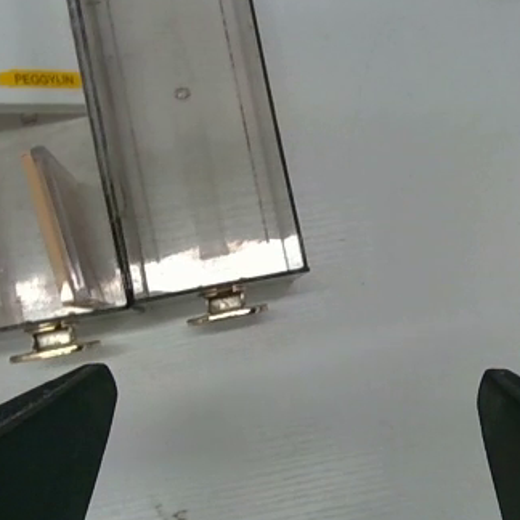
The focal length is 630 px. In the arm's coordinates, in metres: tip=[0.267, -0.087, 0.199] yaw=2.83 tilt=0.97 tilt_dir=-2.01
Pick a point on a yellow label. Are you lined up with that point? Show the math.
Yellow label: at (13, 79)
Where the gripper would land if lowered straight down: (249, 365)
Gap right in the picture ≈ -0.114 m
Gap up in the picture ≈ 0.133 m
Picture right, in the arm's axes = (cos(yaw), sin(yaw)) = (cos(2.83), sin(2.83)) = (-0.952, 0.307)
Picture up, in the arm's axes = (-sin(yaw), cos(yaw)) = (-0.307, -0.952)
Move = gap right * picture right + gap up * picture up = -0.114 * (-0.952, 0.307) + 0.133 * (-0.307, -0.952) = (0.068, -0.162) m
Target = tip + move = (0.267, -0.087) + (0.068, -0.162) = (0.335, -0.249) m
Distance to move = sqrt(0.068^2 + (-0.162)^2) = 0.176 m
Lined up (within 0.02 m)? 0.176 >= 0.02, so no
